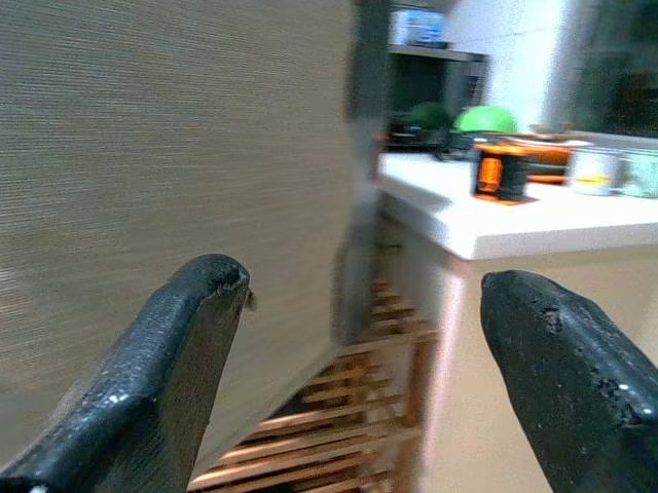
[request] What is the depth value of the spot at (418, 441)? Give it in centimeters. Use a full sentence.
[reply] The spot at (418, 441) has a depth from the camera of 63.3 centimeters.
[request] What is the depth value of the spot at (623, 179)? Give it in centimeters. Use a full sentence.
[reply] The spot at (623, 179) has a depth from the camera of 73.0 centimeters.
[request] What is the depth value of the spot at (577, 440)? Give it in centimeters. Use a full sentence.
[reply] The spot at (577, 440) has a depth from the camera of 6.7 centimeters.
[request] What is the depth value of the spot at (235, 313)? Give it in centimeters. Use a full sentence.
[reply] The spot at (235, 313) has a depth from the camera of 9.8 centimeters.
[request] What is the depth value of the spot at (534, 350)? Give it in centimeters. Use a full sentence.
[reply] The spot at (534, 350) has a depth from the camera of 7.8 centimeters.
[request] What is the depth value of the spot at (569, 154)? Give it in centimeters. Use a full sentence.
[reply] The spot at (569, 154) has a depth from the camera of 77.0 centimeters.
